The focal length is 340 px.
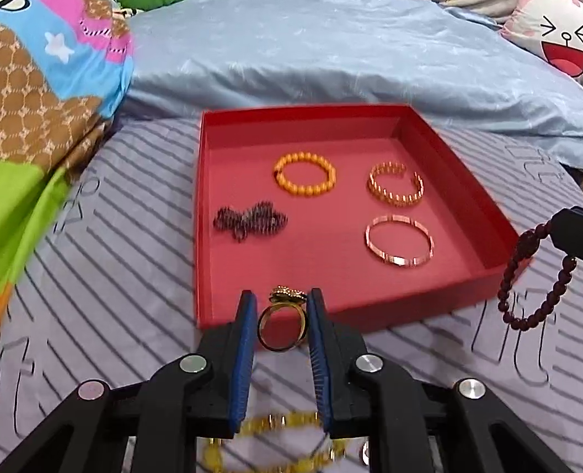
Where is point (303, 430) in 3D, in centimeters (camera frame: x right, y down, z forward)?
(0.8, 11.9, 18.4)

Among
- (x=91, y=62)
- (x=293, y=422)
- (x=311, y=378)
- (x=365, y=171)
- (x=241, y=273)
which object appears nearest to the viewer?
(x=293, y=422)

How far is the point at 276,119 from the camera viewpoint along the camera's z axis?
0.347 metres

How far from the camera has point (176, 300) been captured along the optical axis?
0.782 ft

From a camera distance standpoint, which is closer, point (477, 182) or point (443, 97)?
point (477, 182)

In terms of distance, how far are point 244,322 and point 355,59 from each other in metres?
0.518

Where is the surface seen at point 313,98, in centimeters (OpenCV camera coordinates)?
(3.3, -20.6, 47.9)

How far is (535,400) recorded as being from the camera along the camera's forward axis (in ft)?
0.603

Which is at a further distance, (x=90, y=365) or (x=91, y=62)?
(x=91, y=62)

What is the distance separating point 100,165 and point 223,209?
0.180 metres

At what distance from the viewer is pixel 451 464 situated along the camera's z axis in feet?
0.188

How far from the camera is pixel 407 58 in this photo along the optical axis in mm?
526

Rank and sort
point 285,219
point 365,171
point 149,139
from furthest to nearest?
point 149,139 → point 365,171 → point 285,219

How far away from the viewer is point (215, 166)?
1.117 feet

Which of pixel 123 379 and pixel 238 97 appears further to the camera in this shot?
pixel 238 97

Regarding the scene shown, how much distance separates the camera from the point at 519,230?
0.973 ft

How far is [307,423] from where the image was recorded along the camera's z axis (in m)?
0.185

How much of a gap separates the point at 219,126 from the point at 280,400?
0.272m

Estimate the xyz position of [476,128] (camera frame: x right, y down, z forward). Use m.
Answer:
(0.324, -0.182, 0.505)

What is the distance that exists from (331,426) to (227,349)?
3.5cm

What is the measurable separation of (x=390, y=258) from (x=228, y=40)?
489 millimetres

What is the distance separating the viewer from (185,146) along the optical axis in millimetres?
367

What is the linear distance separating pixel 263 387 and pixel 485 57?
2.697ft
